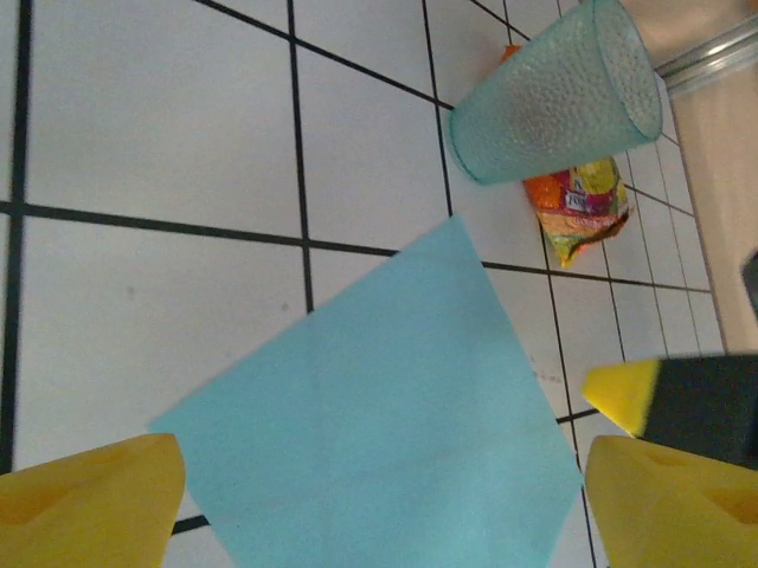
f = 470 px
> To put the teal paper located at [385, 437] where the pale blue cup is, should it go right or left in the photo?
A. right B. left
A
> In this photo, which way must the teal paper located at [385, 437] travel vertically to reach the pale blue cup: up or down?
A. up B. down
A
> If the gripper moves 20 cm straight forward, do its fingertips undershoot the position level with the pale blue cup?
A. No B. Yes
A
